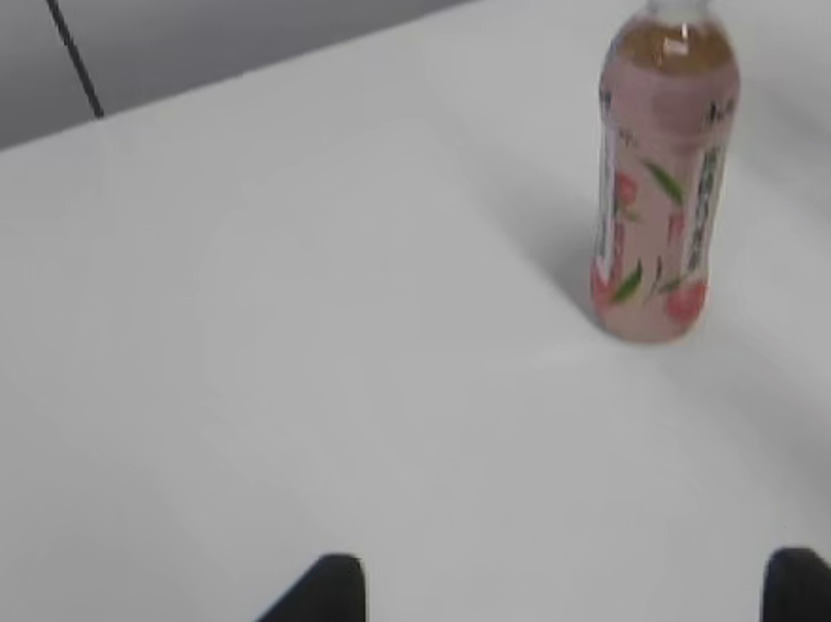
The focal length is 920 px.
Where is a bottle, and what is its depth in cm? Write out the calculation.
Location: (671, 80)
Edge pixels: (604, 132), (725, 152)
Size in pixels = sqrt((725 - 604)^2 + (152 - 132)^2) = 123 px
Physical size: about 5.5 cm
Depth = focal length * physical size / size in pixels = 920 * 5.5 / 123 = 41.1 cm
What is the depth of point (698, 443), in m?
0.458
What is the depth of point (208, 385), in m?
0.491
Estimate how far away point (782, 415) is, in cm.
46.9
